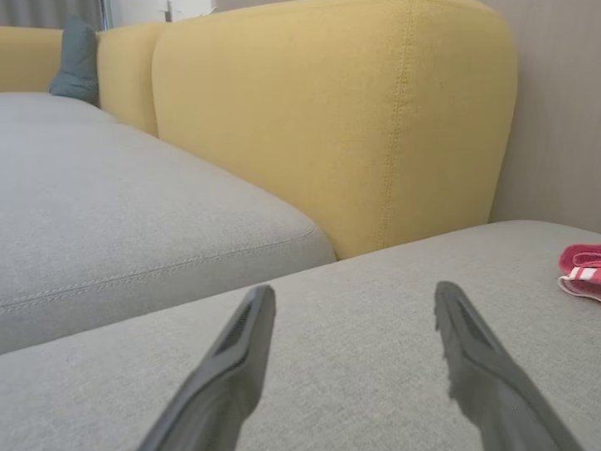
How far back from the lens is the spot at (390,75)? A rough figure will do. 55 cm.
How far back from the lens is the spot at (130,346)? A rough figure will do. 28 cm.
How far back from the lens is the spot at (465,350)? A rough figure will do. 8 cm.
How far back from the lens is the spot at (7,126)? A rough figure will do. 118 cm.
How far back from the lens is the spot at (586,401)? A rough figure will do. 21 cm.
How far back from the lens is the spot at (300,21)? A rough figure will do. 71 cm.
